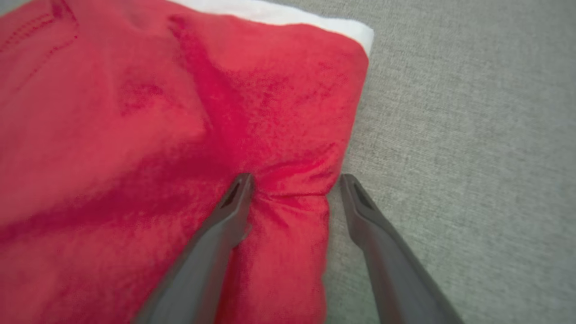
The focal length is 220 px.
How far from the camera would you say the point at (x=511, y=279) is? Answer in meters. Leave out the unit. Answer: 0.080
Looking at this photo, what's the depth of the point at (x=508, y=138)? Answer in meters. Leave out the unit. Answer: 0.100
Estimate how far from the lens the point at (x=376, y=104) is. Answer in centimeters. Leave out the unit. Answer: 11.2
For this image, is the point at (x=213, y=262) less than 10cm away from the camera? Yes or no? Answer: yes
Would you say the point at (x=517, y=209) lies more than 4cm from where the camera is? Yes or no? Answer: yes
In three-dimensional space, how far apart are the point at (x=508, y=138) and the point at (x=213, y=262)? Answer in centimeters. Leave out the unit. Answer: 13.5
